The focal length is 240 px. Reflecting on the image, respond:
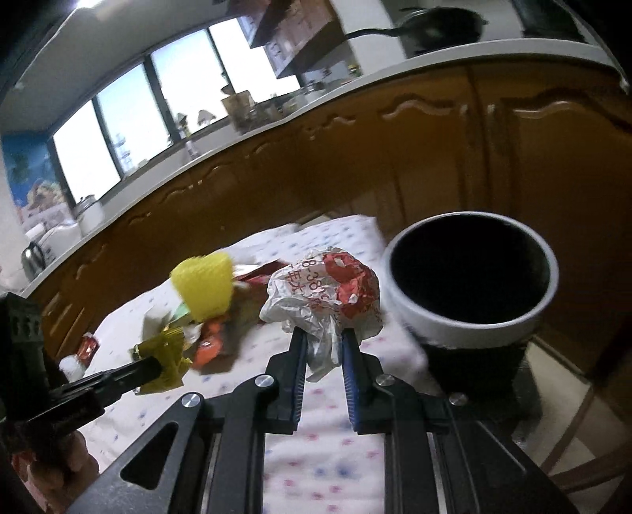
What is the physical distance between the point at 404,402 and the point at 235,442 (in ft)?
0.185

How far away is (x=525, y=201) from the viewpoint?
36.9cm

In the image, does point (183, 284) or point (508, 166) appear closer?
point (183, 284)

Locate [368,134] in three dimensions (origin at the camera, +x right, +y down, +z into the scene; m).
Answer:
(0.169, -0.487, 0.759)

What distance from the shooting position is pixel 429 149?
1.832 feet

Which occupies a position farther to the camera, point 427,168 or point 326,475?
point 427,168

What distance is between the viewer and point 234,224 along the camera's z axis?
157.3 centimetres

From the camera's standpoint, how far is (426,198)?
694mm

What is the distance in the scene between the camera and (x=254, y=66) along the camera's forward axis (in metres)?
1.622

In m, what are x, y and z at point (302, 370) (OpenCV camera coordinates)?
(-0.008, 0.043, 0.100)

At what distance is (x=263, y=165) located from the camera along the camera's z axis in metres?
1.481

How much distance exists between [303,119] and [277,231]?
0.854 metres

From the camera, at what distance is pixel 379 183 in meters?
0.887

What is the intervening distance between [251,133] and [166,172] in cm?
92.1

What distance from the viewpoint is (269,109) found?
163.2cm

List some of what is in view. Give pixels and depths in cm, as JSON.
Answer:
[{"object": "white-rimmed bin", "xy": [472, 284], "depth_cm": 31.0}, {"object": "crumpled white-and-red wrapper", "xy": [324, 292], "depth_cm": 12.8}]

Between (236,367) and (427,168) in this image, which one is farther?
(427,168)

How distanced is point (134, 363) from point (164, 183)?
1558 mm
